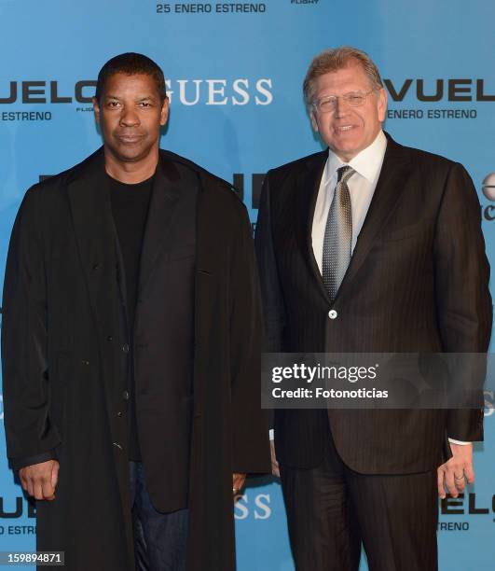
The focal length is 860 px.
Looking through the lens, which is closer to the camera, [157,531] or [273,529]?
[157,531]

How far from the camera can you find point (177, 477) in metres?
2.72

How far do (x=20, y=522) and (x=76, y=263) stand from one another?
1606mm

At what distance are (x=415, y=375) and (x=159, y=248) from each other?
92cm

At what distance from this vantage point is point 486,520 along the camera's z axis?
377cm

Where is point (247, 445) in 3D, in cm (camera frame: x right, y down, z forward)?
(0, 53, 281)

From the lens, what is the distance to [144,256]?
2.67m

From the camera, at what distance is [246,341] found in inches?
111

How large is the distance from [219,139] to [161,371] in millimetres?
1364

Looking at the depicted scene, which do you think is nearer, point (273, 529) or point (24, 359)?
point (24, 359)

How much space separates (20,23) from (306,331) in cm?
189

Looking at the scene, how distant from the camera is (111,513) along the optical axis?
2756 millimetres

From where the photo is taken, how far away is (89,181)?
2773mm

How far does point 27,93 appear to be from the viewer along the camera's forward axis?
3662 millimetres

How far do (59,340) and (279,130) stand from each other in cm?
148

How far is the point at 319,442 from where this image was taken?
9.12 feet

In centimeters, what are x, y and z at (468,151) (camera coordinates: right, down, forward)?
(95, -58, 368)

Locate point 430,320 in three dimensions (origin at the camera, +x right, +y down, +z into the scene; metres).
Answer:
(0.59, 0.11, 2.77)

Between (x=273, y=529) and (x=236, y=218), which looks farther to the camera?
(x=273, y=529)

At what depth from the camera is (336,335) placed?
108 inches

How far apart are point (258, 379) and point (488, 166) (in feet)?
5.07
